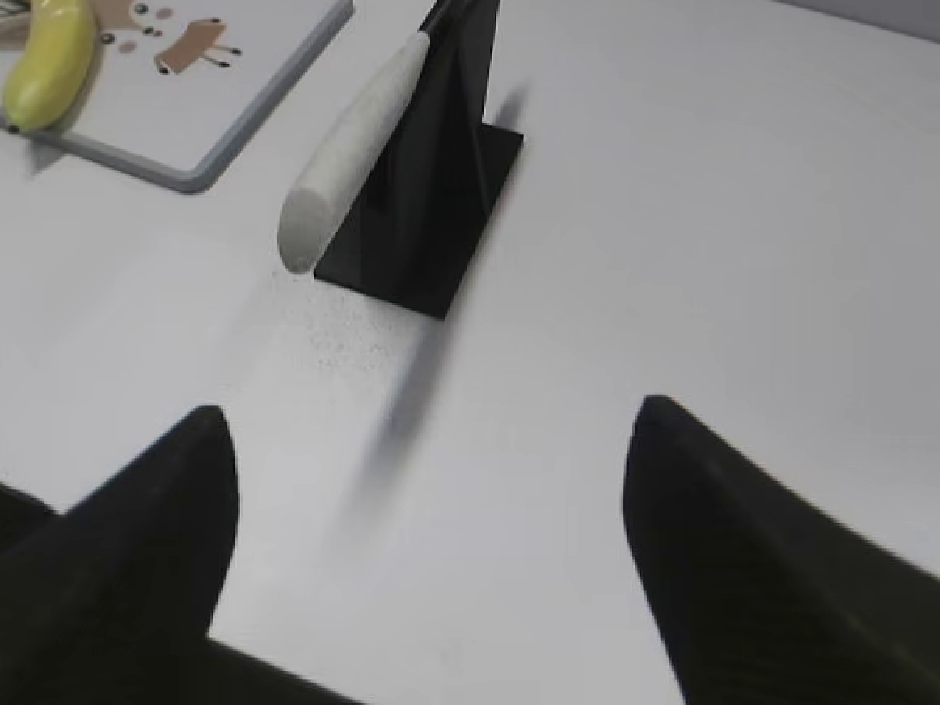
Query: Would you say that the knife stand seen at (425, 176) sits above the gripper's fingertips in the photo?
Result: Yes.
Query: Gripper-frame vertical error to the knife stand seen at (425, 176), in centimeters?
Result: 3 cm down.
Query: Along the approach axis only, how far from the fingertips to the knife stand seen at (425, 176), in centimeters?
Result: 28 cm forward.
